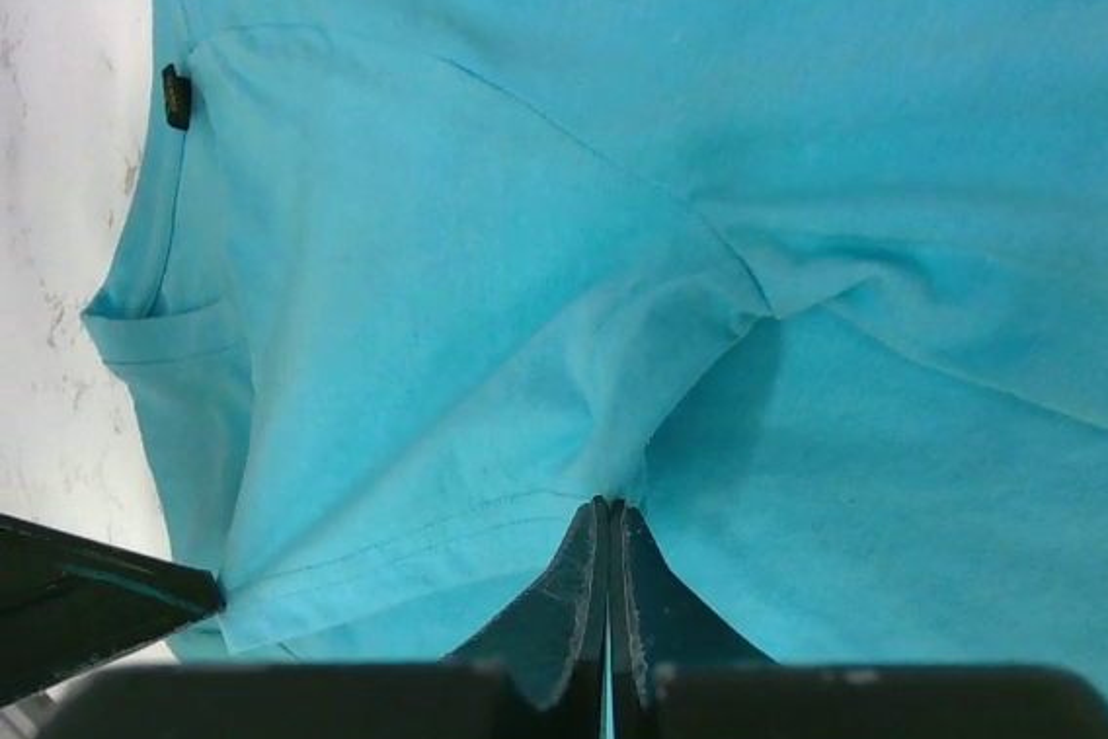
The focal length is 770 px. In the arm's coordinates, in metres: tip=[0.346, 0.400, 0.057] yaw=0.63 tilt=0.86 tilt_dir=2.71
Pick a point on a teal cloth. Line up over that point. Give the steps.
Teal cloth: at (839, 258)
Going straight down, the gripper lands at: (689, 485)
Gap right in the picture ≈ 0.035 m
Gap up in the picture ≈ 0.051 m
Picture right, in the arm's axes = (cos(yaw), sin(yaw)) = (cos(0.63), sin(0.63)) = (0.808, 0.589)
Picture up, in the arm's axes = (-sin(yaw), cos(yaw)) = (-0.589, 0.808)
Move = gap right × picture right + gap up × picture up = 0.035 × (0.808, 0.589) + 0.051 × (-0.589, 0.808) = (-0.002, 0.062) m
New position = tip + move = (0.346, 0.400) + (-0.002, 0.062) = (0.344, 0.462) m
Distance to move = √((-0.002)² + 0.062²) = 0.062 m
Already lined up (within 0.02 m)? 0.062 ≥ 0.02, so no
